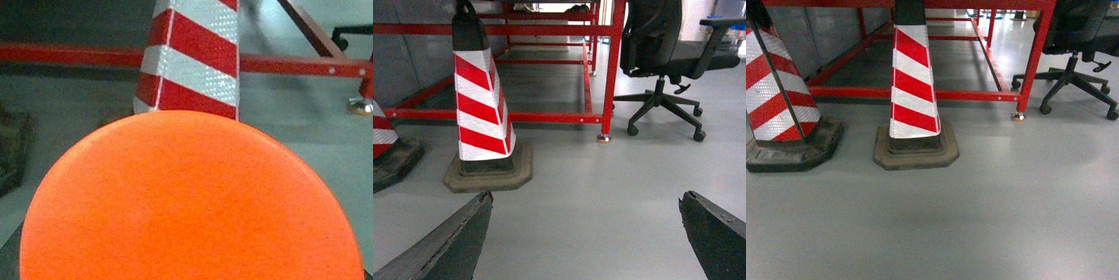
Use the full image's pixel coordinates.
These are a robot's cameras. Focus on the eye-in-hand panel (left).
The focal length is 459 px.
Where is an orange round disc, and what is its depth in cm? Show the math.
Pixel: (191, 247)
Opposite edges: (20, 244), (357, 244)
Size in the image = 357 - 20 = 337 px
Actual size: about 4.8 cm
Distance from the camera = focal length * actual size / size in the image = 459 * 4.8 / 337 = 6.5 cm
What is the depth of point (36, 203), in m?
0.066
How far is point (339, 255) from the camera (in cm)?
6.3
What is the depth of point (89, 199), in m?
0.064
